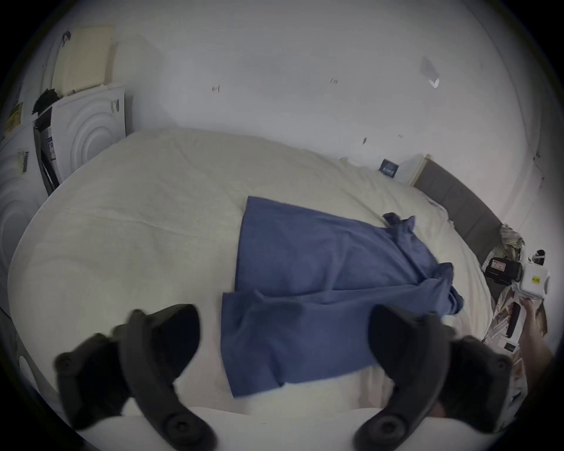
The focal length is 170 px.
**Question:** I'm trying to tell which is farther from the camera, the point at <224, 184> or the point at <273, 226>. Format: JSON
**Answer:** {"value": "point at <224, 184>"}

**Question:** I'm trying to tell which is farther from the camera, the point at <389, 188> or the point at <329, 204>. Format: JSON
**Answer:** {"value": "point at <389, 188>"}

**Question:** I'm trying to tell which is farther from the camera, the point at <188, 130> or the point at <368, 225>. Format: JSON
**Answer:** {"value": "point at <188, 130>"}

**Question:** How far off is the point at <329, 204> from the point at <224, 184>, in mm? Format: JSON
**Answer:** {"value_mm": 292}

